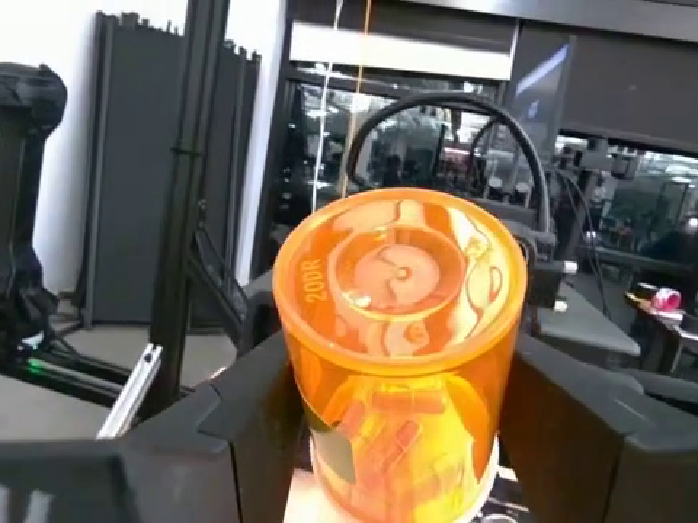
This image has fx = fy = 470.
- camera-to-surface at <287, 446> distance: 0.09 meters
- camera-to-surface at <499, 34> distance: 3.03 meters
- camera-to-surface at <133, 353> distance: 2.40 meters
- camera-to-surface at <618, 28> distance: 2.90 meters
